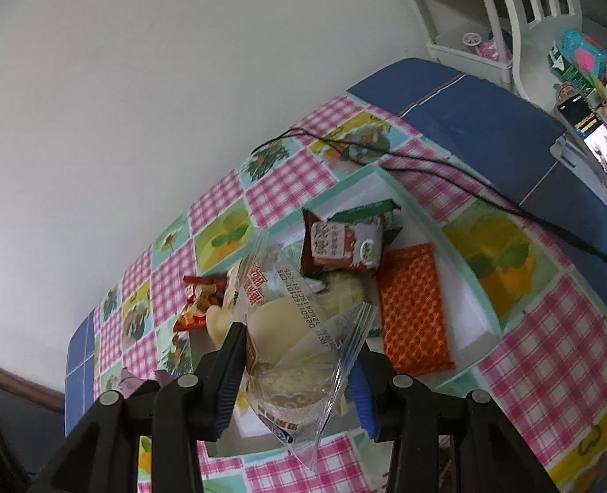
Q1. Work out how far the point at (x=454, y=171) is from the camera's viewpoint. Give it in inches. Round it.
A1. 10

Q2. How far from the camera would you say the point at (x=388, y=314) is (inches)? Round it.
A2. 9

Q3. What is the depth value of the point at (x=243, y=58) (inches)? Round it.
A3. 16

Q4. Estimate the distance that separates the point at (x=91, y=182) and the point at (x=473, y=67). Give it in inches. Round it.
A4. 31

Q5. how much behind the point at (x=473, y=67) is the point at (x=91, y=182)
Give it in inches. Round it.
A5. 2

